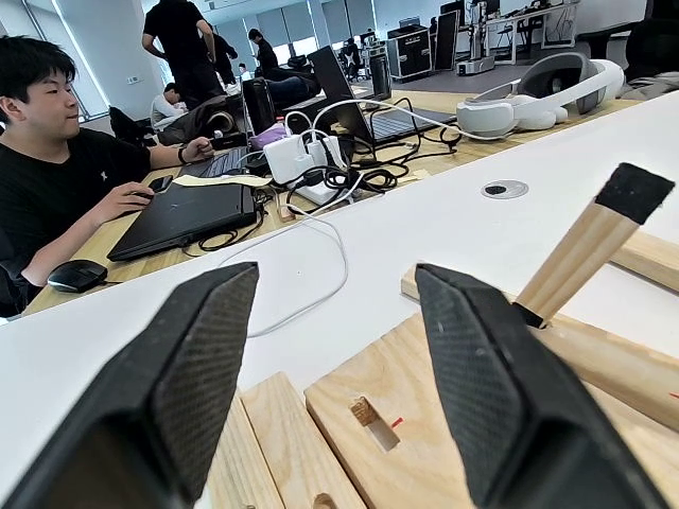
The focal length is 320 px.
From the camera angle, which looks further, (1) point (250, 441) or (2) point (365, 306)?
(2) point (365, 306)

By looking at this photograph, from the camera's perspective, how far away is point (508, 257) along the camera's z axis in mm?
329

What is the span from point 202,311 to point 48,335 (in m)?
0.48

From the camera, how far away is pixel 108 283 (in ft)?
1.65

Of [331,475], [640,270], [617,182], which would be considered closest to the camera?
[617,182]

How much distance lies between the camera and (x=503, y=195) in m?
0.43

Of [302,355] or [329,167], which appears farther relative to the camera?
[329,167]

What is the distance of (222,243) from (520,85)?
707 mm

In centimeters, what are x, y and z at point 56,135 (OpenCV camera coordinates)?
(-72.3, -32.7, 82.5)

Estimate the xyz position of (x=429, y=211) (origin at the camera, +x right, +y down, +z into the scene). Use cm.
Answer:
(12.8, -7.1, 44.6)

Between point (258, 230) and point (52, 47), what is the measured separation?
2.572ft

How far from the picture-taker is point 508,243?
0.35 metres

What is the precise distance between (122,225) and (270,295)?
1.871 feet

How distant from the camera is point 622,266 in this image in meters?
0.28

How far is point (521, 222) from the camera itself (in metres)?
0.38

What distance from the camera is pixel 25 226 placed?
0.78m

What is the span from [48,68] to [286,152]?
2.212ft

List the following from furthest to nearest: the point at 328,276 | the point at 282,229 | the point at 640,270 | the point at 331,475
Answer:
1. the point at 282,229
2. the point at 328,276
3. the point at 640,270
4. the point at 331,475

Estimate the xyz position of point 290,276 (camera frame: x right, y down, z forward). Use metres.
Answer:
(-0.057, 0.017, 0.390)

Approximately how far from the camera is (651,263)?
259mm

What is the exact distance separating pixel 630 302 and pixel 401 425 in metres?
0.21

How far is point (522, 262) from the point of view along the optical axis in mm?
317
